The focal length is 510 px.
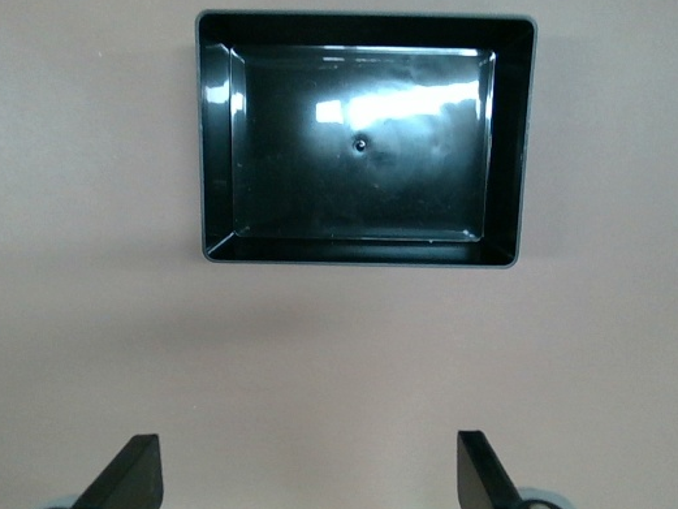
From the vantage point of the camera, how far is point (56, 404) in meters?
0.655

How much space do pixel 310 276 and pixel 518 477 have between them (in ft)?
1.254

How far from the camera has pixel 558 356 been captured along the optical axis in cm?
62.5

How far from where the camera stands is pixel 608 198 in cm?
59.0

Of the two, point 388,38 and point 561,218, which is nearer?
point 388,38

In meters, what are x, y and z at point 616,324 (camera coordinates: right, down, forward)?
(0.343, 0.087, 0.616)

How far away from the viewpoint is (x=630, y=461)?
647 millimetres

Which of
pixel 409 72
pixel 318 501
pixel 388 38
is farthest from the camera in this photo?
pixel 318 501

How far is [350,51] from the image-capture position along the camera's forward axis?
0.570 m

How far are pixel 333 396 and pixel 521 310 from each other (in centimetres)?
25.8

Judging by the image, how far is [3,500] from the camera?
0.682 m

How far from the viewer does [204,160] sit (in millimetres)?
505

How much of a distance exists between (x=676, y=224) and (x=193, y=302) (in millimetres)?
592

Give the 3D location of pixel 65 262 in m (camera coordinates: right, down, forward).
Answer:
(-0.338, 0.010, 0.621)

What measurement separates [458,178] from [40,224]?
1.665 ft

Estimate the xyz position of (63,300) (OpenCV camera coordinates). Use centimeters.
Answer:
(-34.6, 5.7, 63.0)

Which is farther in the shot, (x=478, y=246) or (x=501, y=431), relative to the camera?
(x=501, y=431)

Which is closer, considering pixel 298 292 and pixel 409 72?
pixel 409 72

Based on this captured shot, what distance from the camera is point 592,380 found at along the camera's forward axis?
0.629m

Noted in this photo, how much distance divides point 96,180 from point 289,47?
277 mm

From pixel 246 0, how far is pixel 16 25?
10.45 inches

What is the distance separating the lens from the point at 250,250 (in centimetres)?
56.5

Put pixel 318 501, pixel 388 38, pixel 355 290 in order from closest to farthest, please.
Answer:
1. pixel 388 38
2. pixel 355 290
3. pixel 318 501
